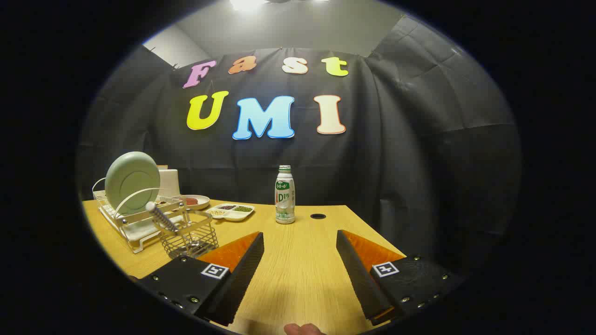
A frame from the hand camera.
distance from the surface at 400,80 to the surface at 390,231: 0.953 meters
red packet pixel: not in frame
real distance the divided tray at 231,211 to the surface at 431,199: 0.798 meters
depth reading for the wooden table at 298,270: 0.204 meters
camera range to the capped bottle: 0.433 meters
